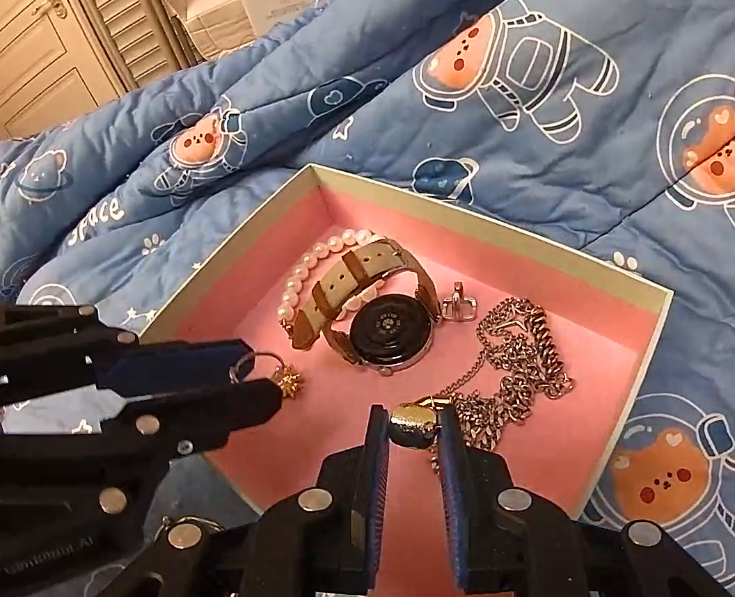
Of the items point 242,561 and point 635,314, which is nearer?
point 242,561

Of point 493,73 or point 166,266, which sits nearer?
point 493,73

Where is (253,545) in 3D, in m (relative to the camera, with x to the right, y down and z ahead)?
(-0.022, 0.044, 0.066)

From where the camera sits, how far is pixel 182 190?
30.1cm

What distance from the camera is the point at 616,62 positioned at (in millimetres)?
151

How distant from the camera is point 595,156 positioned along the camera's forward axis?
0.605ft

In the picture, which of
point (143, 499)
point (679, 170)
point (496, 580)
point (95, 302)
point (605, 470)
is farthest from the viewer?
point (95, 302)

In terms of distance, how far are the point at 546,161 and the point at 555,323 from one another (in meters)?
0.084

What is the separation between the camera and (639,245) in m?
0.188

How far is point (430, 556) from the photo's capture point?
14.6cm

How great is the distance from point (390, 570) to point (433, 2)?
299 mm

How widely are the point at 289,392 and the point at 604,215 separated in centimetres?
18.7

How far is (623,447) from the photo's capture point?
0.146 meters

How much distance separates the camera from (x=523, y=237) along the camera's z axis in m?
0.168

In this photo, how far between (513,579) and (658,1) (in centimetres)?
21.9

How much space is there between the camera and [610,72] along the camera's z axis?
156mm

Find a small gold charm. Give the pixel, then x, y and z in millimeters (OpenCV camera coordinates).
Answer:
[412, 418], at (12, 34, 116)

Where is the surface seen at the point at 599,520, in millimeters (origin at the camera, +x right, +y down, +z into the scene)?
(88, 86, 131)

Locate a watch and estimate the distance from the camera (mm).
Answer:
[374,309], 212 mm
